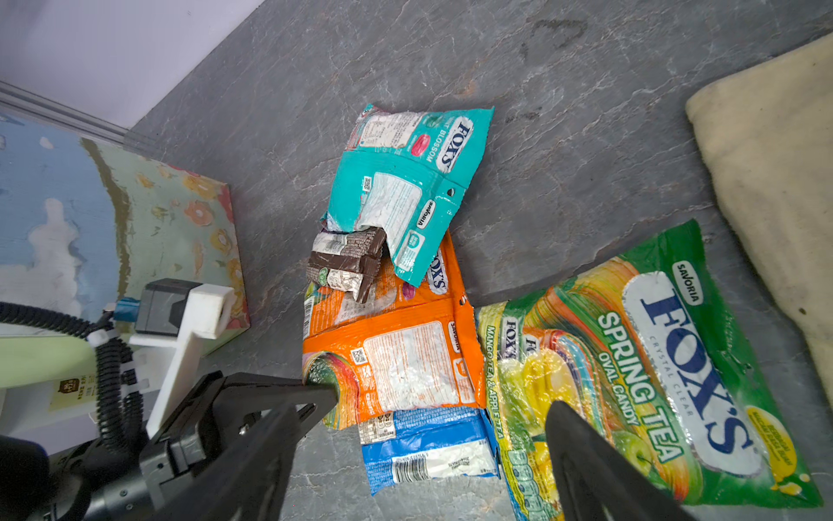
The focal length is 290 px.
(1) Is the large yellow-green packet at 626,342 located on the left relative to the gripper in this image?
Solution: no
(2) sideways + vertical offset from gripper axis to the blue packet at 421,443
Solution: To center the blue packet at 421,443 on the tool axis, the gripper moves 0.2 cm right and 13.7 cm down.
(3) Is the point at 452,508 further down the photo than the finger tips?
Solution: Yes.
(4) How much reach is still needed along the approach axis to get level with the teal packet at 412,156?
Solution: The teal packet at 412,156: 16.5 cm.
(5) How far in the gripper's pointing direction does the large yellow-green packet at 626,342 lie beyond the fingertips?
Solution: 6.0 cm ahead.
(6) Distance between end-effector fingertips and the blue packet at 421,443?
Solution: It's 15.7 cm.
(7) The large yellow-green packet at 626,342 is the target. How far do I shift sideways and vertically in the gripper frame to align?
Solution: It's 11.5 cm right and 2.7 cm down in the gripper's frame.
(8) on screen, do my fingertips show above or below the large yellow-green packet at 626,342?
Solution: The fingertips appear below the large yellow-green packet at 626,342 in the photo.
